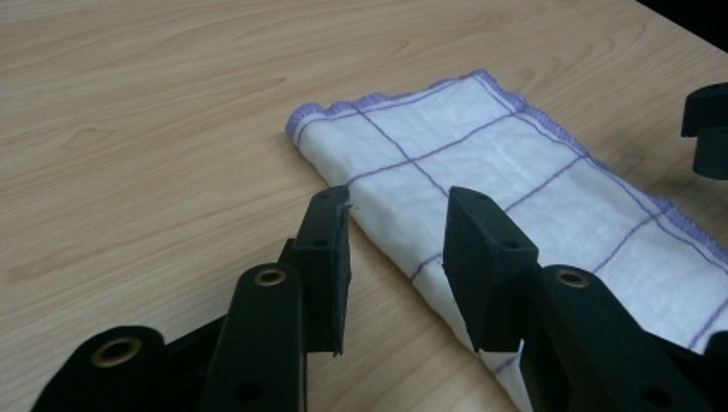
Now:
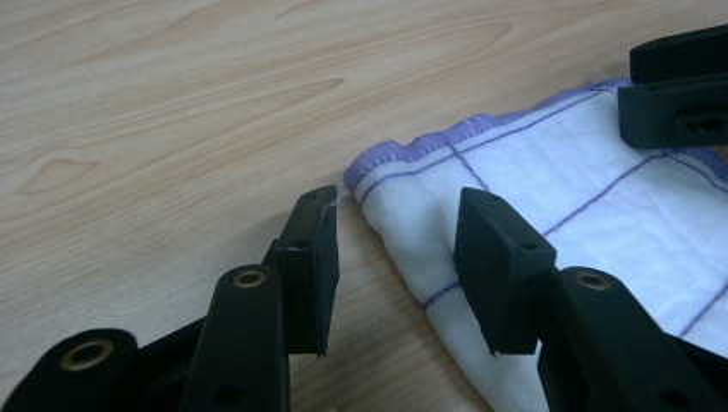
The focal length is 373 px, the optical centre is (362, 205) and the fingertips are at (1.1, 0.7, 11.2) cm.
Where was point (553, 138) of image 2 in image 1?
[429, 108]
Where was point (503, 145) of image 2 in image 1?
[393, 110]
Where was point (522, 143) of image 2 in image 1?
[407, 110]
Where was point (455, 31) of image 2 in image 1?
[368, 46]
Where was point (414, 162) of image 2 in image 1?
[331, 115]
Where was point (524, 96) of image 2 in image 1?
[414, 86]
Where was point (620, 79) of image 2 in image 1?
[481, 73]
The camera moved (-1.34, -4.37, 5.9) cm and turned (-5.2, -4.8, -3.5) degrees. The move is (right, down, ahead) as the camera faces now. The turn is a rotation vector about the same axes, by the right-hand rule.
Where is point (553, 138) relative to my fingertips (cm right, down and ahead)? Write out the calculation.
Same point in image 1: (429, 108)
Lens distortion: small
Without the rotation = (429, 108) rotated by (5.2, 4.8, 3.5) degrees = (471, 74)
Disparity in x = 471 − 553 = -82 px
Pixels from centre = 471 − 362 = 109 px
Depth = (focal length × move right − pixels from centre × move ahead) / disparity = (373 × (-1.34) − 109 × 5.9) / (-82) = (-499.82 − 643.1) / (-82) = -1142.92 / (-82) = 13.9 cm
Right of the camera = (x − centre x) × depth / focal length = (553 − 362) × 13.9 / 373 = 7.1 cm
Down from the camera = (y − centre y) × depth / focal length = (138 − 205) × 13.9 / 373 = -2.5 cm
From the fingertips = (right, down, depth) − fingertips = (7.1, -2.5, 13.9) − (1.1, 0.7, 11.2) = (6.0, -3.2, 2.7) cm
Between the fingers? no
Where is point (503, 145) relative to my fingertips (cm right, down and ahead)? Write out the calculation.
Same point in image 1: (393, 110)
Lens distortion: small
Without the rotation = (393, 110) rotated by (5.2, 4.8, 3.5) degrees = (433, 75)
Disparity in x = 433 − 503 = -70 px
Pixels from centre = 433 − 362 = 71 px
Depth = (focal length × move right − pixels from centre × move ahead) / disparity = (373 × (-1.34) − 71 × 5.9) / (-70) = (-499.82 − 418.9) / (-70) = -918.72 / (-70) = 13.1 cm
Right of the camera = (x − centre x) × depth / focal length = (503 − 362) × 13.1 / 373 = 5.0 cm
Down from the camera = (y − centre y) × depth / focal length = (145 − 205) × 13.1 / 373 = -2.1 cm
From the fingertips = (right, down, depth) − fingertips = (5.0, -2.1, 13.1) − (1.1, 0.7, 11.2) = (3.9, -2.8, 1.9) cm
Between the fingers? no
